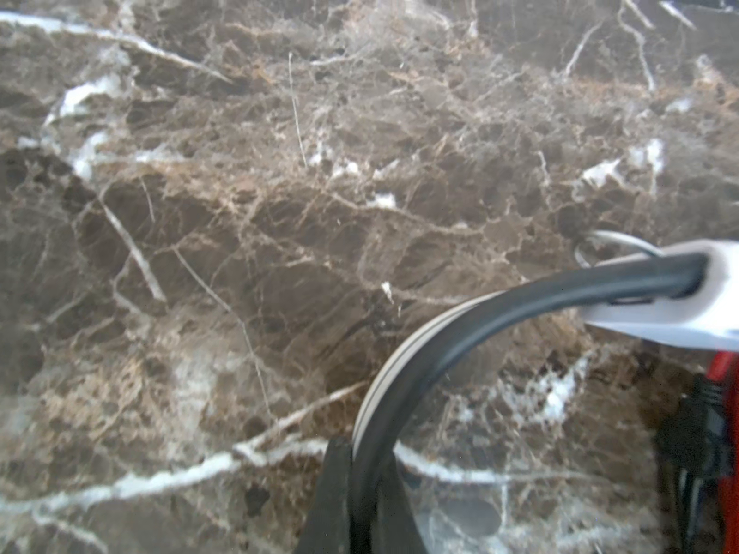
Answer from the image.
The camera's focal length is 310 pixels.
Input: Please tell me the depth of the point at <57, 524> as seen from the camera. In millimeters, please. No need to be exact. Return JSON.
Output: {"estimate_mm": 92}
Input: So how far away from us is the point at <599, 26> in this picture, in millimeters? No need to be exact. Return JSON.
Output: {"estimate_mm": 155}
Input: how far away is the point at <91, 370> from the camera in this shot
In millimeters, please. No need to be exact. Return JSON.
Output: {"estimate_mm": 101}
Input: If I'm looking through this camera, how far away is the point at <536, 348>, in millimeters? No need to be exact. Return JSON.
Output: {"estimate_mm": 120}
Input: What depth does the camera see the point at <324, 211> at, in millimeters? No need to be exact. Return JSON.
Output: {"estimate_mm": 121}
